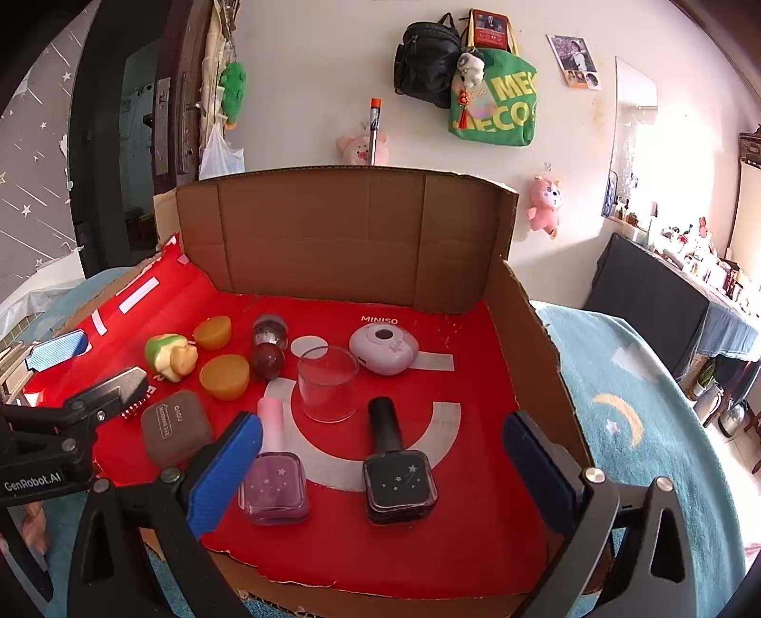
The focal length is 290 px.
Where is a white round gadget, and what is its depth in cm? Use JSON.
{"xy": [384, 348], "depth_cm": 20.9}
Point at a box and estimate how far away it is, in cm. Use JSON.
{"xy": [418, 239], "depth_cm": 25.2}
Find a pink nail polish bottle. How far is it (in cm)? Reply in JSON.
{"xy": [276, 479], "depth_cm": 12.1}
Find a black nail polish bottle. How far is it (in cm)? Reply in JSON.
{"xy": [400, 487], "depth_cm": 12.3}
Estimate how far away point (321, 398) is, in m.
0.167
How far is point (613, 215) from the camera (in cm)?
95.6
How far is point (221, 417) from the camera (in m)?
0.166
